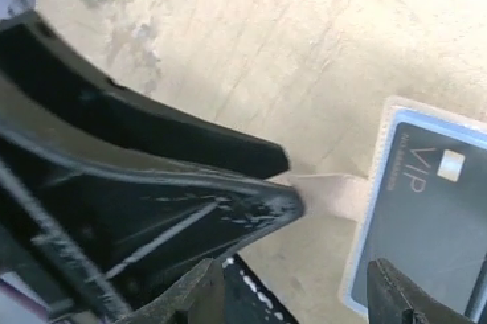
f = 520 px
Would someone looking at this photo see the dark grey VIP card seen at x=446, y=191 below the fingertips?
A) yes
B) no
B)
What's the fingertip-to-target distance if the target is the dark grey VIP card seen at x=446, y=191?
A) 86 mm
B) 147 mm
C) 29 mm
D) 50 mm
A)
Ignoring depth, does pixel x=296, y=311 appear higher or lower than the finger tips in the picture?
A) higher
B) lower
B)
